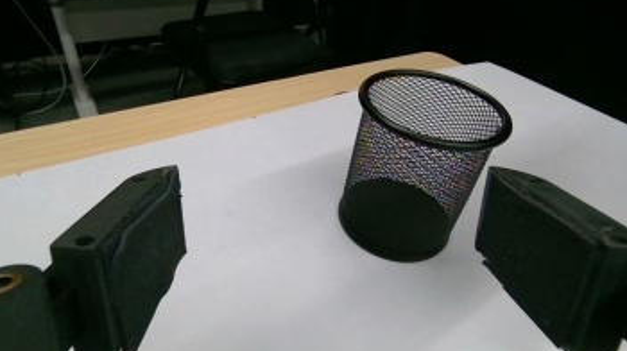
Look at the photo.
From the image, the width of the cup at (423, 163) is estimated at 7.8 cm.
